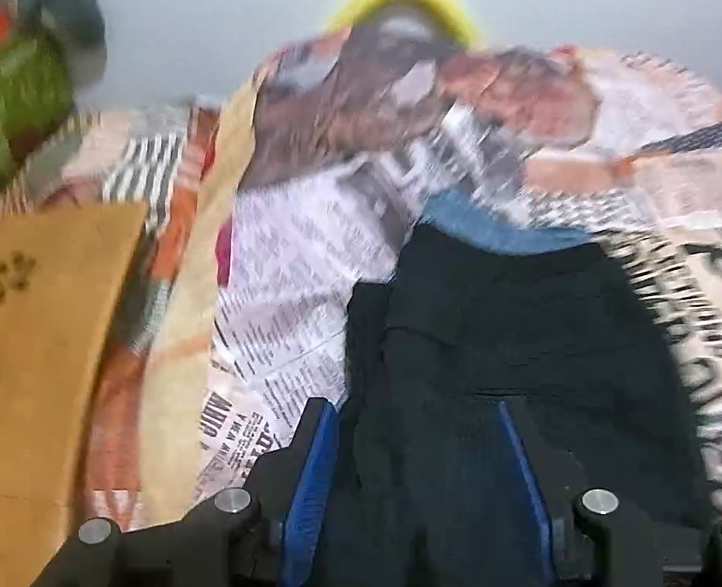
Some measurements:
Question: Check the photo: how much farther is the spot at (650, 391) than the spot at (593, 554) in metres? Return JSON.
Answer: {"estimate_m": 0.19}

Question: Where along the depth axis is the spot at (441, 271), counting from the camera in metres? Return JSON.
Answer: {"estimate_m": 0.32}

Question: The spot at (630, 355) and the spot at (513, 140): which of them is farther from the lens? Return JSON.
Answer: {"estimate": "spot at (513, 140)"}

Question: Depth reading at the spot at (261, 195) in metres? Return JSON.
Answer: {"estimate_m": 0.43}

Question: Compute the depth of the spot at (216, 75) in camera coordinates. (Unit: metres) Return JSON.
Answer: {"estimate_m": 1.23}

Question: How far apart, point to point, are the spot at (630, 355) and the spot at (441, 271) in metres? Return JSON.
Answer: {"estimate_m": 0.14}

